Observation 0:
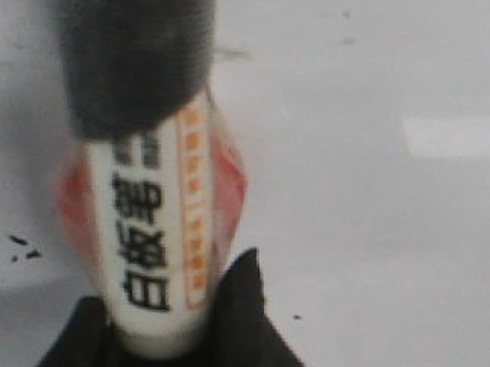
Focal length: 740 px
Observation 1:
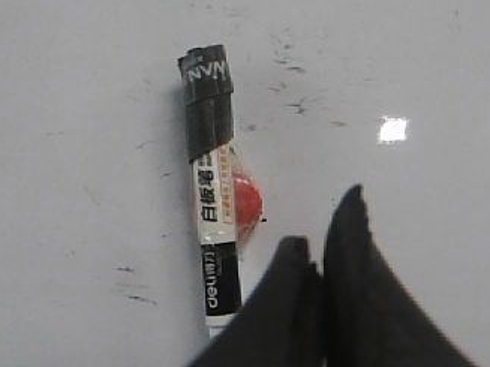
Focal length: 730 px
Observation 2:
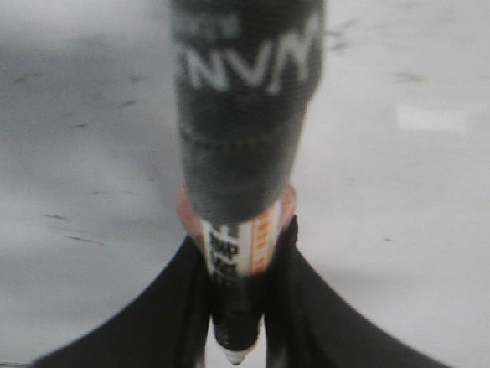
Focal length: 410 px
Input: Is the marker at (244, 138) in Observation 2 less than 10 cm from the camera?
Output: yep
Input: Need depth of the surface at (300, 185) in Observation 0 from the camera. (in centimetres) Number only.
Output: 12.7
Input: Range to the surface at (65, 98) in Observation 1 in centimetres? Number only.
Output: 33.4
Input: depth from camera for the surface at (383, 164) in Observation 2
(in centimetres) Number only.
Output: 11.3
